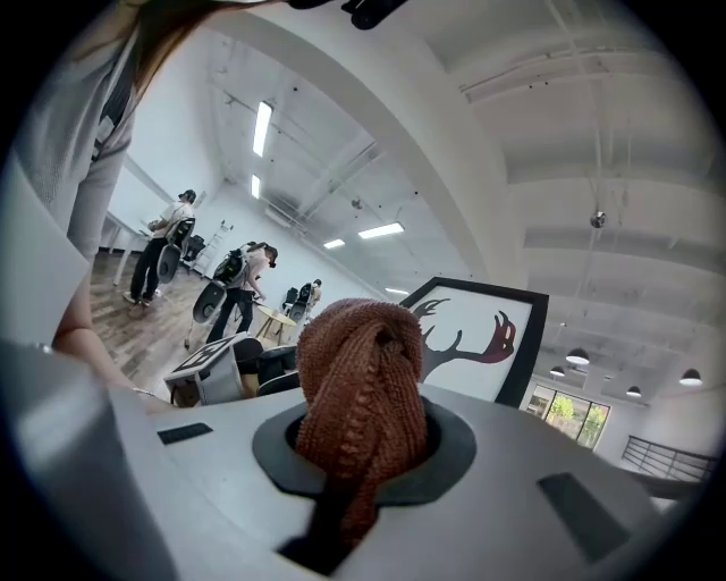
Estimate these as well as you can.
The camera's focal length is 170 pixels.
depth from camera for the spot at pixel [412, 254]
1. 5.2m
2. 2.7m
1. 5.2m
Tell me how far into the scene the spot at pixel [483, 269] sits, measured from the camera.
1. 1.6m
2. 7.2m
3. 3.4m
1. 1.6m
What depth does the camera see the spot at pixel [465, 190] at?
1. 2.0m
2. 1.1m
3. 0.6m
4. 0.4m
2. 1.1m
Could you estimate how far the spot at pixel [285, 286] is from the camera?
1. 6.4m
2. 11.7m
1. 6.4m
